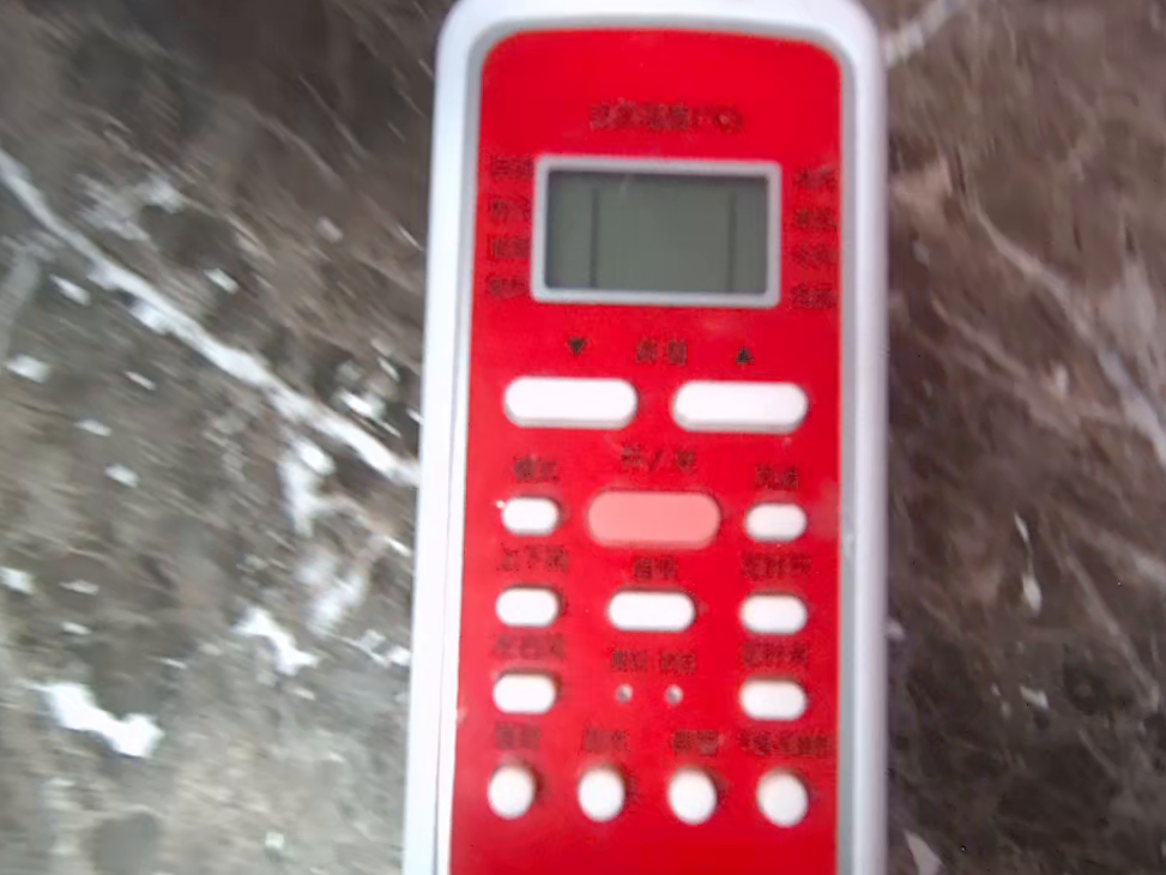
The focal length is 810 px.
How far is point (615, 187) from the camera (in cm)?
9.3
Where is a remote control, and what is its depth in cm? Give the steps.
Position in the image: (647, 499)
Opposite edges: (415, 581), (883, 581)
Apparent span = 883 - 415 = 468 px
Actual span ≈ 5.2 cm
Depth = focal length · actual span / apparent span = 810 · 5.2 / 468 = 9.0 cm
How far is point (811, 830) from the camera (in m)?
0.086
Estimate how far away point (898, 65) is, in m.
0.206
